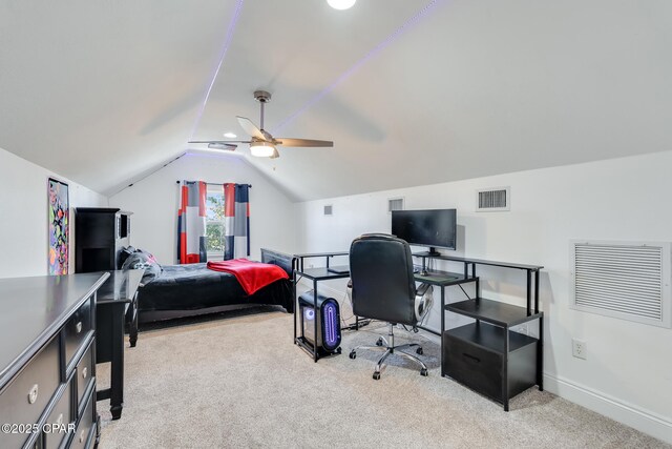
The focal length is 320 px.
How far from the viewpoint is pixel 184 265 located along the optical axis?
5.09 meters

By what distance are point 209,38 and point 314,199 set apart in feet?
13.3

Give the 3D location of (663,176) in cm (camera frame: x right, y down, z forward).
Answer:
(187, -28, 185)

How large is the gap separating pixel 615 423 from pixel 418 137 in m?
2.40

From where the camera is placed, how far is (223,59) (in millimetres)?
2373

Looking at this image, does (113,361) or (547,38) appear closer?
(547,38)

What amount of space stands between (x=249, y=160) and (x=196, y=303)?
3.06m

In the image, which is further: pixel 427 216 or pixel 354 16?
pixel 427 216

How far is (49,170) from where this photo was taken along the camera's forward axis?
254cm

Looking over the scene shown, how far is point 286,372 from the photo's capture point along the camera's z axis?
2.61 m

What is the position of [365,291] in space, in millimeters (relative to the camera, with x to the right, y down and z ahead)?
(246, 552, 2652)

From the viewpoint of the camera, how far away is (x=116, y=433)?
1862mm

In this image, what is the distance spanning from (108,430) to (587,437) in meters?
2.76

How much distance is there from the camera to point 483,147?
2.60 m

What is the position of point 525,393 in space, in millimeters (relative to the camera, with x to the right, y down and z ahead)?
(1348, 1203, 2299)

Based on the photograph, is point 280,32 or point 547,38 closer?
point 547,38

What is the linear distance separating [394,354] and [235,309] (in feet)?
7.80

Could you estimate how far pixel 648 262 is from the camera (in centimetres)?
191

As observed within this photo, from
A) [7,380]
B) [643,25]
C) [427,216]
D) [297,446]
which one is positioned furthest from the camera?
[427,216]

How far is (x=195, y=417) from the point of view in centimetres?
202

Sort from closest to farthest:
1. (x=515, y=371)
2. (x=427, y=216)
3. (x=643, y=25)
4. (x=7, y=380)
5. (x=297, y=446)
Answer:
(x=7, y=380), (x=643, y=25), (x=297, y=446), (x=515, y=371), (x=427, y=216)

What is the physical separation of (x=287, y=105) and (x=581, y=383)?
10.7ft

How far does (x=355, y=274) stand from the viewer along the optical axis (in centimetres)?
268
